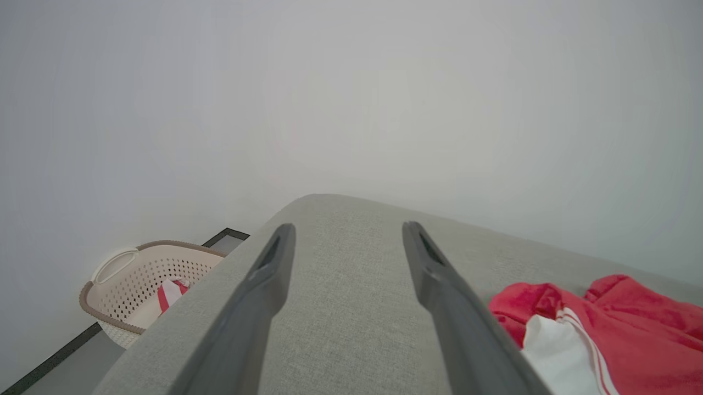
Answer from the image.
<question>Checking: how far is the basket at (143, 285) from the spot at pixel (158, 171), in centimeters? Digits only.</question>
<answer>28.5</answer>
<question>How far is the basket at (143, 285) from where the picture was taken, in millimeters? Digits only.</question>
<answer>654</answer>
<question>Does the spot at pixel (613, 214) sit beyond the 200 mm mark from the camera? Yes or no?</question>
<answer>Yes.</answer>
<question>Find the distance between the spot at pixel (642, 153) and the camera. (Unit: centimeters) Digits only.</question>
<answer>52.3</answer>
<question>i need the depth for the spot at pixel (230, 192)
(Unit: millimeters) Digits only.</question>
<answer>864</answer>
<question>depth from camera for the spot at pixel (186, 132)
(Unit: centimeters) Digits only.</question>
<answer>70.4</answer>
